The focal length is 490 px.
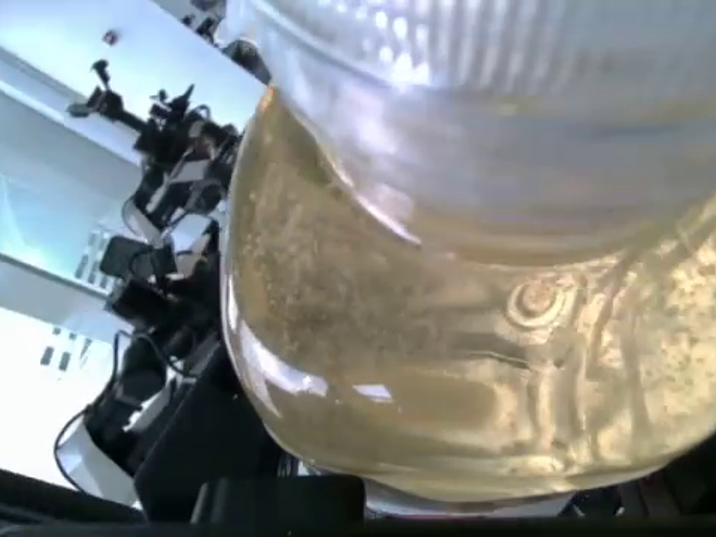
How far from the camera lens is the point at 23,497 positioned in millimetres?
379

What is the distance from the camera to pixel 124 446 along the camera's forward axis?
0.77 metres

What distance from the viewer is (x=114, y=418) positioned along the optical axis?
76.7 cm

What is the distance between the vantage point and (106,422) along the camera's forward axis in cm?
77.6
